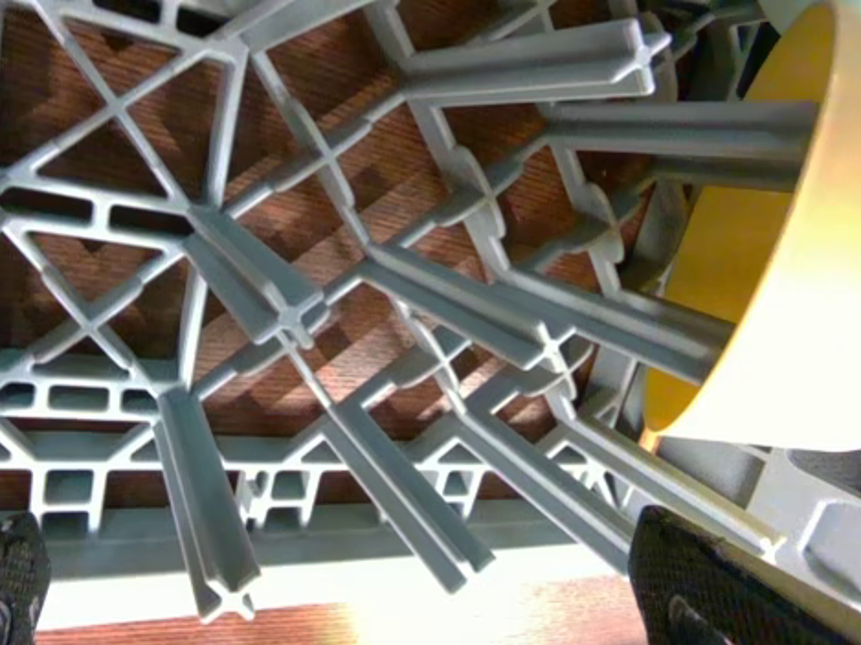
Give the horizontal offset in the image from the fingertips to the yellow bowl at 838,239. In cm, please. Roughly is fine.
Maybe 10 cm right.
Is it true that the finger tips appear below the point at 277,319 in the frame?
Yes.
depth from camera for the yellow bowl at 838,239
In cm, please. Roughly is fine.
I'd say 11 cm.
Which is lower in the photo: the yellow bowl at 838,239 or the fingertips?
In the photo, the fingertips appear lower than the yellow bowl at 838,239.
